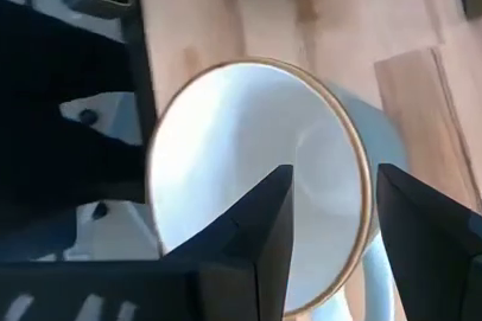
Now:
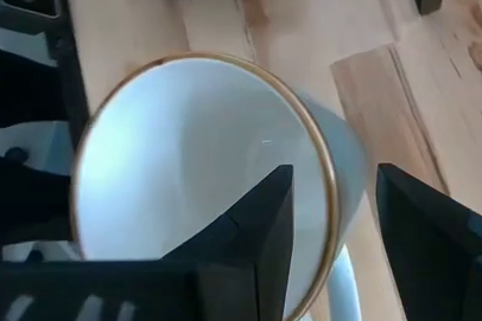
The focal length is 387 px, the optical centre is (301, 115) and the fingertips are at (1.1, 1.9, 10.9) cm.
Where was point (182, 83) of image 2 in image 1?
[239, 85]
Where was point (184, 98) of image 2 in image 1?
[240, 98]
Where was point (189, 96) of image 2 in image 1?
[244, 96]
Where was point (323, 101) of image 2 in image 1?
[365, 97]
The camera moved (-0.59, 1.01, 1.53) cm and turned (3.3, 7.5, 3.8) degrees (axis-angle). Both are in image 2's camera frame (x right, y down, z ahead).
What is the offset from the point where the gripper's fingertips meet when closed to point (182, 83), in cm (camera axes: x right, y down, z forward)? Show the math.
Same point in image 1: (239, 85)
Lens distortion: small
With the camera's turn undone = (239, 85) rotated by (-3.3, -7.5, -3.8) degrees = (185, 113)
Parallax in y = 113 - 83 = 30 px
Pixels from centre = 113 - 115 = -2 px
Depth = (focal length × move down - pixels from centre × move ahead) / parallax = (387 × 1.01 - (-2) × 1.53) / 30 = (390.87 - (-3.06)) / 30 = 393.93 / 30 = 13.1 cm
Right of the camera = (x - centre x) × depth / focal length = (182 - 301) × 13.1 / 387 = -4.0 cm
Down from the camera = (y - centre y) × depth / focal length = (83 - 115) × 13.1 / 387 = -1.1 cm
Offset = (right, down, depth) - fingertips = (-4.0, -1.1, 13.1) - (1.1, 1.9, 10.9) = (-5.1, -3.0, 2.2) cm
Between the fingers? no
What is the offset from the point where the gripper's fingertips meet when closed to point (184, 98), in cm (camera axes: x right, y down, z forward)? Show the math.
Same point in image 1: (240, 98)
Lens distortion: small
With the camera's turn undone = (240, 98) rotated by (-3.3, -7.5, -3.8) degrees = (186, 126)
Parallax in y = 126 - 98 = 28 px
Pixels from centre = 126 - 115 = 11 px
Depth = (focal length × move down - pixels from centre × move ahead) / parallax = (387 × 1.01 - 11 × 1.53) / 28 = (390.87 - 16.83) / 28 = 374.04 / 28 = 13.4 cm
Right of the camera = (x - centre x) × depth / focal length = (184 - 301) × 13.4 / 387 = -4.1 cm
Down from the camera = (y - centre y) × depth / focal length = (98 - 115) × 13.4 / 387 = -0.6 cm
Offset = (right, down, depth) - fingertips = (-4.1, -0.6, 13.4) - (1.1, 1.9, 10.9) = (-5.2, -2.5, 2.5) cm
Between the fingers? no
